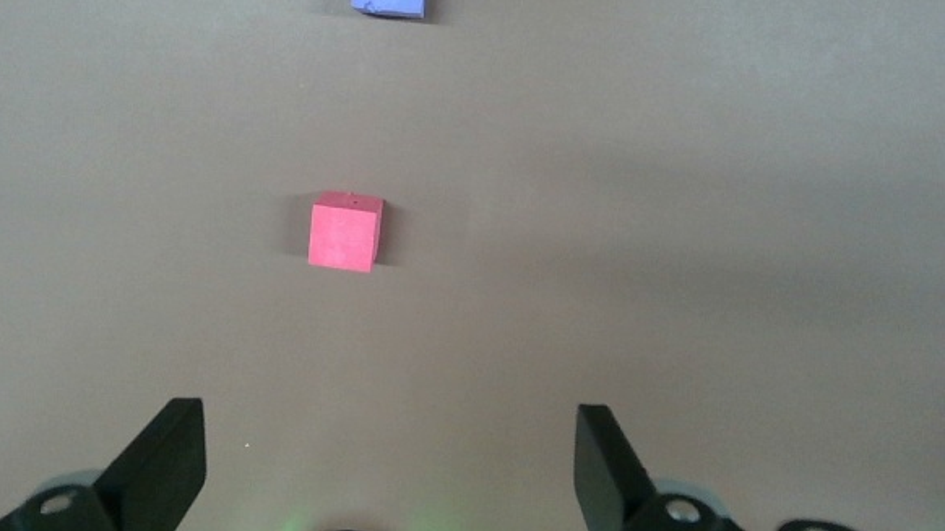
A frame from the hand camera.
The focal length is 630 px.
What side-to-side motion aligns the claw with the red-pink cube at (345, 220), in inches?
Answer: 2.7 inches left.
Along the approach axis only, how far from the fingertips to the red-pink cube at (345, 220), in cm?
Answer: 41.8 centimetres.
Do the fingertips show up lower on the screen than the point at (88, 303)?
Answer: Yes.
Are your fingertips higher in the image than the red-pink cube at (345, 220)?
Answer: No.
